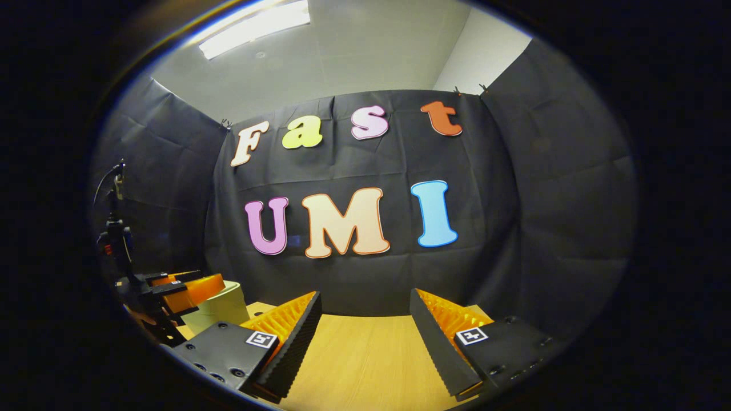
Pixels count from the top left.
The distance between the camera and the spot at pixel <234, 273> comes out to 83.5 centimeters.
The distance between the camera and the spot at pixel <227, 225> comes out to 88.7 centimeters.
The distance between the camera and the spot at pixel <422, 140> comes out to 84.6 centimeters.
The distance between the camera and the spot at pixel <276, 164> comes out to 91.6 centimeters.
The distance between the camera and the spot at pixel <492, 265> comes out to 67.6 centimeters.
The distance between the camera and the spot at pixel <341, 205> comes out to 82.6 centimeters.
